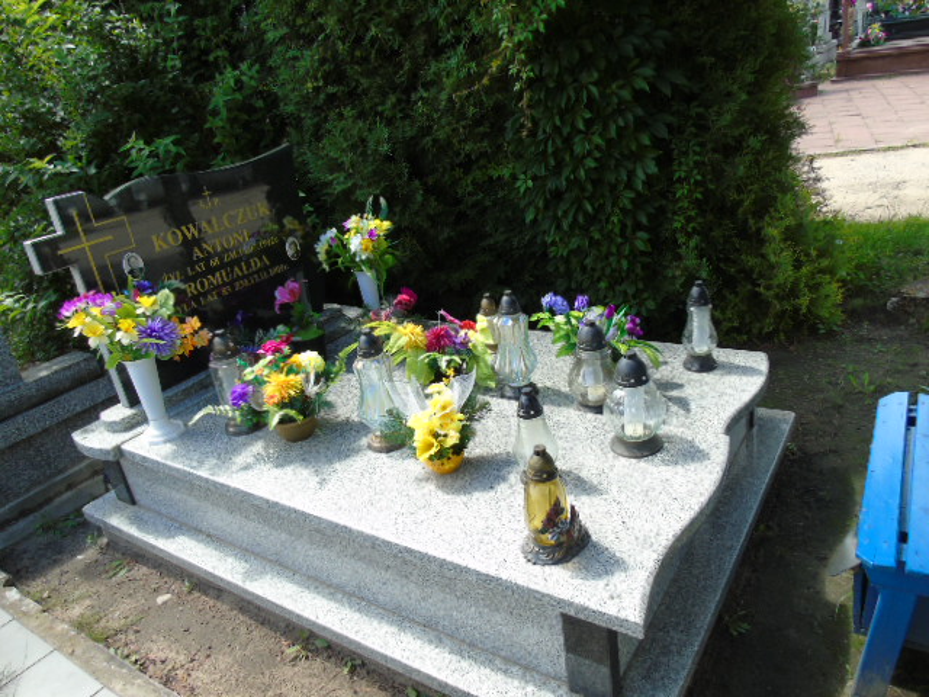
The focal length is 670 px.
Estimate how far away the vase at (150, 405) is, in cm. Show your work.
Edge pixels: (142, 358), (167, 442)
True span ~ 29.1 cm
Span in the image = sqrt((167 - 142)**2 + (442 - 358)**2) = 88 px
Depth = focal length * true span / span in the image = 670 * 29.1 / 88 = 221.6 cm
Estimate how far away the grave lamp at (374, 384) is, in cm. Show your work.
Edge pixels: (363, 330), (390, 452)
True span ~ 36.1 cm
Span in the image = sqrt((390 - 363)**2 + (452 - 330)**2) = 125 px
Depth = focal length * true span / span in the image = 670 * 36.1 / 125 = 193.5 cm
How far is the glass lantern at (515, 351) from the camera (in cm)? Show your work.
Edge pixels: (512, 291), (510, 399)
True span ~ 34.6 cm
Span in the image = sqrt((512 - 510)**2 + (399 - 291)**2) = 108 px
Depth = focal length * true span / span in the image = 670 * 34.6 / 108 = 214.6 cm
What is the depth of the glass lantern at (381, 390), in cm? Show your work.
Edge pixels: (362, 332), (389, 452)
True span ~ 35.8 cm
Span in the image = sqrt((389 - 362)**2 + (452 - 332)**2) = 123 px
Depth = focal length * true span / span in the image = 670 * 35.8 / 123 = 195.0 cm
